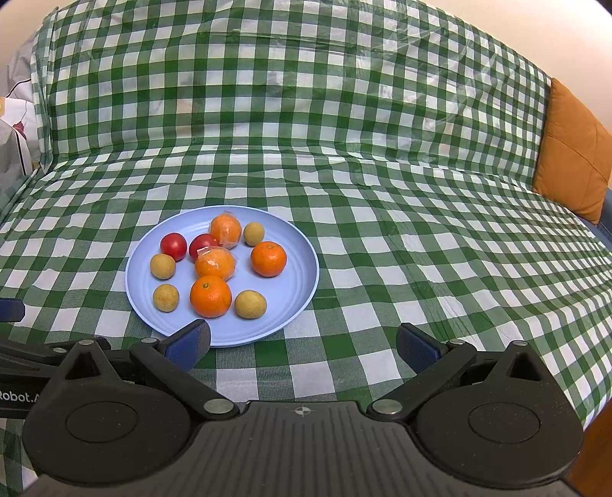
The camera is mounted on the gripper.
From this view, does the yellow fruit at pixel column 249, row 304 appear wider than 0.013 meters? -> Yes.
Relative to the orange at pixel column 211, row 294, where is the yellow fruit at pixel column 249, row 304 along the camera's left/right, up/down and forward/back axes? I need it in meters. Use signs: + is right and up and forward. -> 0.032, -0.010, 0.009
